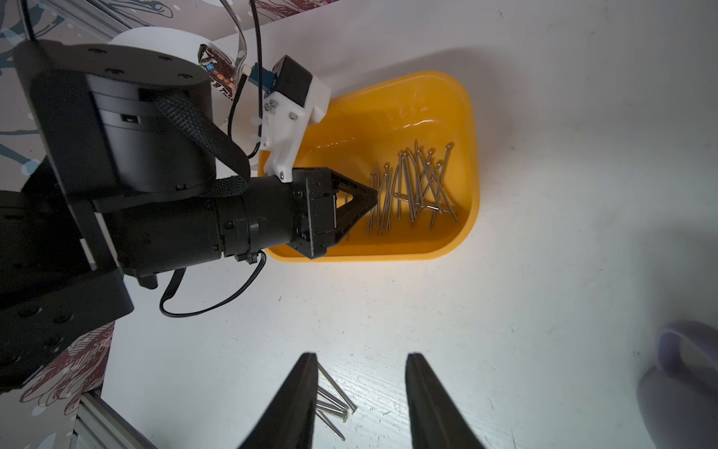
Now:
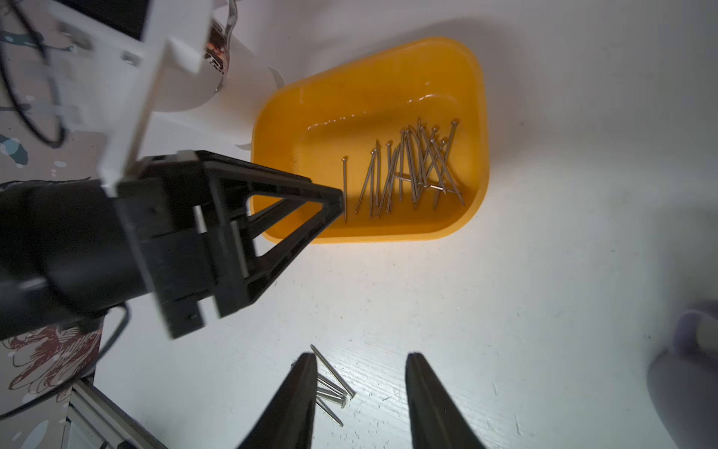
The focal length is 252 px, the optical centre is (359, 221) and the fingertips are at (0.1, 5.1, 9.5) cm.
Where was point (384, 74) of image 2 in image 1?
[382, 103]
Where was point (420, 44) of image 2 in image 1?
[415, 78]
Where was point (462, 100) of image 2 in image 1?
[455, 126]
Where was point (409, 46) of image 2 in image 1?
[404, 80]
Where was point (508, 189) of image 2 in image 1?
[501, 209]
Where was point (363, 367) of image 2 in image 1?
[364, 382]
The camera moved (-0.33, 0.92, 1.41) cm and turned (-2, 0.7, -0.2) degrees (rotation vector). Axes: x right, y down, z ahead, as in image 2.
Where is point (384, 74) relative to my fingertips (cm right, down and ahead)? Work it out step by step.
Same point in image 1: (382, 103)
Lens distortion: small, but non-square pixels can throw off triangulation
Depth by eye ≈ 25.3 cm
Right of the camera ≈ 2.5 cm
Down from the camera ≈ -13.8 cm
From the fingertips = (right, down, depth) - fingertips = (2.5, -13.8, 25.3) - (0.1, 5.1, 9.5) = (2.4, -18.9, 15.8) cm
Between the fingers? no
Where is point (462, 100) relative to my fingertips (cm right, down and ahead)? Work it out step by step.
Same point in image 1: (455, 126)
Lens distortion: small, but non-square pixels can throw off triangulation
Depth by eye ≈ 25.5 cm
Right of the camera ≈ 10.5 cm
Down from the camera ≈ -11.4 cm
From the fingertips = (right, down, depth) - fingertips = (10.5, -11.4, 25.5) - (0.1, 5.1, 9.5) = (10.4, -16.5, 16.0) cm
Between the fingers? no
